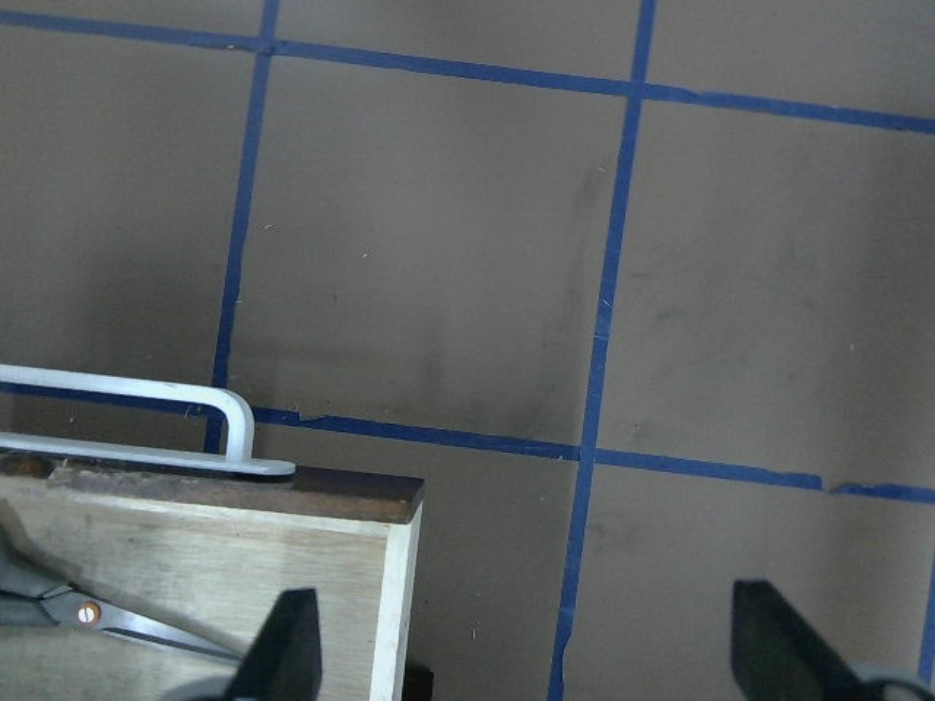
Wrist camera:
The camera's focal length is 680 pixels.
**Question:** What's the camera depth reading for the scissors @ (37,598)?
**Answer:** That's 32.1 centimetres.

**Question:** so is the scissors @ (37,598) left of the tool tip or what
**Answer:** yes

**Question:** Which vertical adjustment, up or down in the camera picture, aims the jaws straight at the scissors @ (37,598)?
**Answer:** Go down to aim at the scissors @ (37,598).

